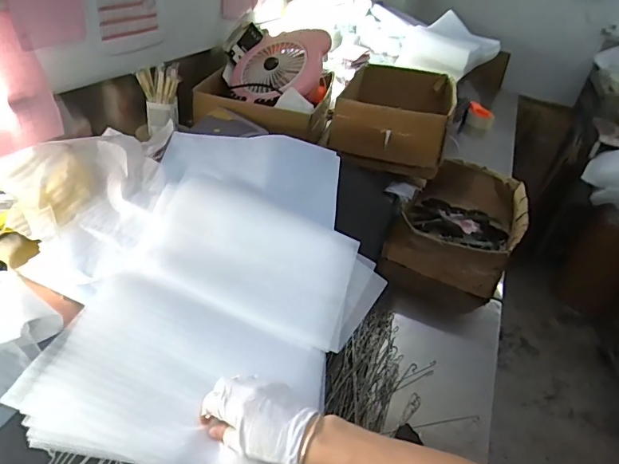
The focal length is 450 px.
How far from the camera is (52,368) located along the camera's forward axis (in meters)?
0.51

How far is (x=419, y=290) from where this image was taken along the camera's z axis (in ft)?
3.47

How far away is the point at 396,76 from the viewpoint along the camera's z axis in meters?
1.31

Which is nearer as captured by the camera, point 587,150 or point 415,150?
point 415,150

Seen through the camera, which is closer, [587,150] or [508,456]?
[508,456]

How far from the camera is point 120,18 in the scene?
901 mm

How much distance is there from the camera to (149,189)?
2.503 ft

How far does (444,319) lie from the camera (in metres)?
1.04

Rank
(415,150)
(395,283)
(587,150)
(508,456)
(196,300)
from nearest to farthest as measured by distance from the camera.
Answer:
(196,300), (415,150), (395,283), (508,456), (587,150)

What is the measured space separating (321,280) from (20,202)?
49.2 centimetres

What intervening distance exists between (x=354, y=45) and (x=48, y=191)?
186.0 cm

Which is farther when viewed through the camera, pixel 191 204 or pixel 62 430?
pixel 191 204

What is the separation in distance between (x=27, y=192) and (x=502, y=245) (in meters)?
1.08

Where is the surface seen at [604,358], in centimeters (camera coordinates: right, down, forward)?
(139.6, 59.9, 211.6)

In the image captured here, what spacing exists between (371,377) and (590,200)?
193.6cm

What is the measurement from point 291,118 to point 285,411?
0.70 metres

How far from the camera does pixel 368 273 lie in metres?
0.66

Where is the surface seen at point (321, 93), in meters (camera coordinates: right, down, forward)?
(0.031, -0.374, 1.209)

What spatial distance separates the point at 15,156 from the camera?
0.73m

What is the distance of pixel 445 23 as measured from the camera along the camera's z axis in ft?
6.85

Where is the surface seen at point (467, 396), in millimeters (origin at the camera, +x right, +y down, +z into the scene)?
(277, 289, 785)

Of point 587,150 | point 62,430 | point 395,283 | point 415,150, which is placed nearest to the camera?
point 62,430

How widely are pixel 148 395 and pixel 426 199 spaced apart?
1011mm
